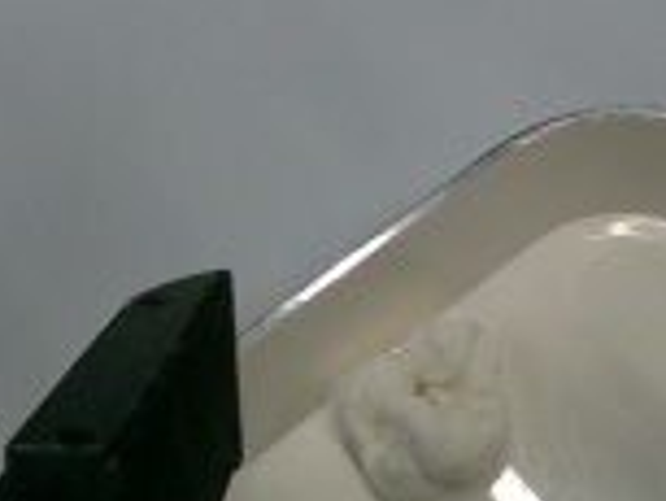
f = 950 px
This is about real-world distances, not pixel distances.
So how far is pixel column 280, row 442 from pixel column 97, row 276? The distance from pixel column 280, row 442 to pixel column 97, row 276 is 4.8 centimetres.
Which is the closer of the two, pixel column 115, row 394 or the tray at column 637, row 154? Depth-wise, of pixel column 115, row 394 and the tray at column 637, row 154, the nearer is pixel column 115, row 394.
What distance is pixel column 589, row 372 from the camera at? As far as I can tell, pixel column 589, row 372 is 13.8 centimetres from the camera.
Camera-to-pixel column 537, row 328 range? Pixel column 537, row 328 lies at roughly 14.3 centimetres from the camera.
Has pixel column 280, row 442 got more than 30 centimetres of space between it and the camera? (yes/no) no
Which object, pixel column 176, row 402 or pixel column 454, row 285, has more distance to the camera? In terms of distance to the camera, between pixel column 176, row 402 and pixel column 454, row 285 the larger belongs to pixel column 454, row 285.
Give an estimate of the distance between the tray at column 637, row 154 and pixel column 176, row 402. The distance from the tray at column 637, row 154 to pixel column 176, row 402 is 9.0 centimetres.
